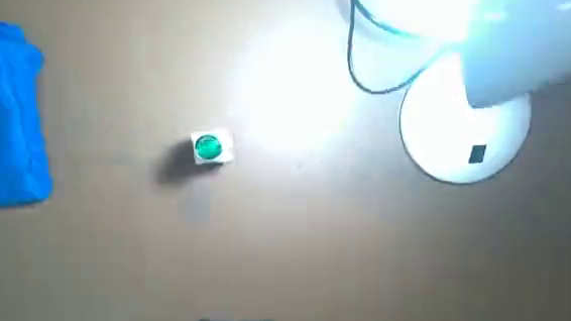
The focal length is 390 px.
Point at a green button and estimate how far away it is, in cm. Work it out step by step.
Location: (208, 145)
Opposite edges: (199, 138), (217, 156)
Size in the image = √((217 − 199)² + (156 − 138)²) = 25 px
True size ≈ 2.2 cm
Distance = focal length × true size ÷ size in the image = 390 × 2.2 ÷ 25 = 34.3 cm
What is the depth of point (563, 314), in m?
0.471
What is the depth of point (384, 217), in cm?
44.3
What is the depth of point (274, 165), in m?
0.429
